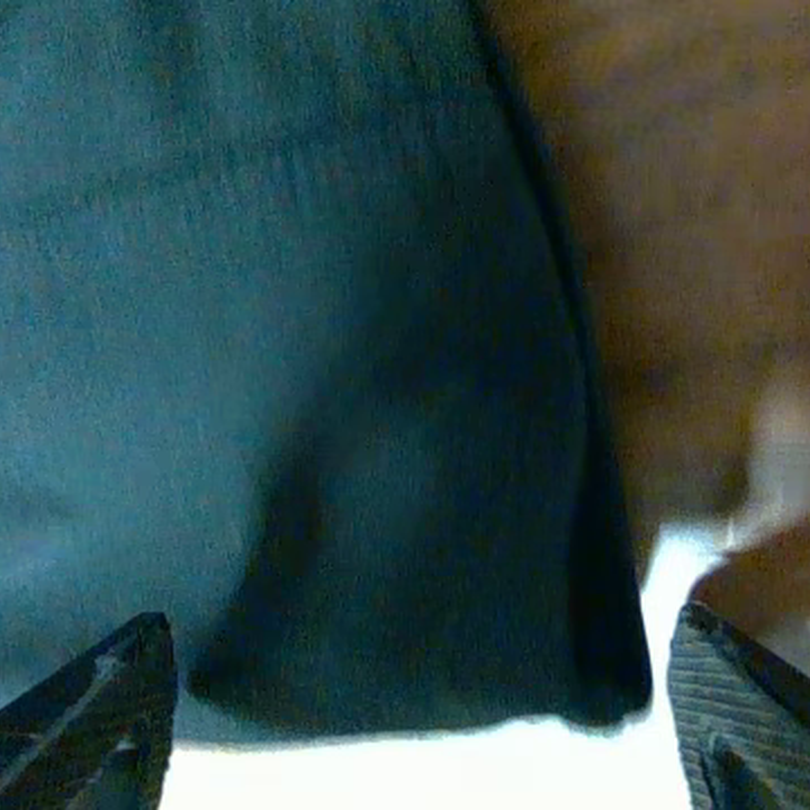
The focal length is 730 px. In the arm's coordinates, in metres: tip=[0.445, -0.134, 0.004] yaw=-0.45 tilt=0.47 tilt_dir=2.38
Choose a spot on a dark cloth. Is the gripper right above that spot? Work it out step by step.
Dark cloth: pixel (147, 349)
Where the gripper would land: (455, 620)
Error right in the picture ≈ -0.055 m
Error up in the picture ≈ 0.035 m
Picture right, in the arm's axes = (cos(yaw), sin(yaw)) = (cos(-0.45), sin(-0.45)) = (0.900, -0.435)
Picture up, in the arm's axes = (-sin(yaw), cos(yaw)) = (0.435, 0.900)
Move = error right × picture right + error up × picture up = -0.055 × (0.900, -0.435) + 0.035 × (0.435, 0.900) = (-0.034, 0.055) m
Goal = tip + move = (0.445, -0.134) + (-0.034, 0.055) = (0.411, -0.079) m
Distance to move = √((-0.034)² + 0.055²) = 0.065 m
Lined up (within 0.02 m)? 0.065 ≥ 0.02, so no
